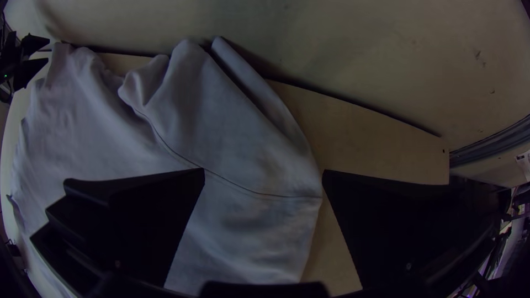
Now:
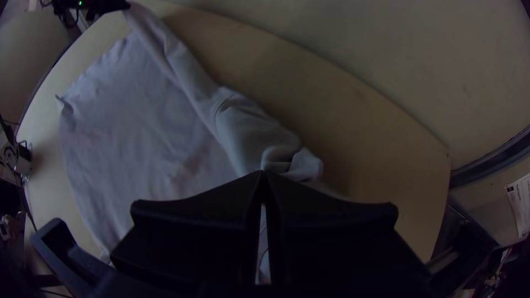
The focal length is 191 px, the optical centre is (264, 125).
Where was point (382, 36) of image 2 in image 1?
out of view
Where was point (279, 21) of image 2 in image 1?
[120, 32]
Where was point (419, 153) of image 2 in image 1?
[397, 179]
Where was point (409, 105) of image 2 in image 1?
[371, 94]
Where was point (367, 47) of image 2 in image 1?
[245, 14]
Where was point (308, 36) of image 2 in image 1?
[158, 36]
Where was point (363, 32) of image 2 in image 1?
out of view
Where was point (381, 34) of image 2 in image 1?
out of view
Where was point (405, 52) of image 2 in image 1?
out of view
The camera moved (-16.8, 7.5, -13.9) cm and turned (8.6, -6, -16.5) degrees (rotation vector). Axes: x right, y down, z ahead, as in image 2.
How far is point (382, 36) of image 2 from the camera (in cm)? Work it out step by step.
Same point in image 1: out of view, so can't triangulate
Depth: about 25.7 cm
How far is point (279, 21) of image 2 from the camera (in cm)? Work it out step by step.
Same point in image 1: (120, 32)
Lens distortion: too large to triangulate
Depth: about 35.8 cm
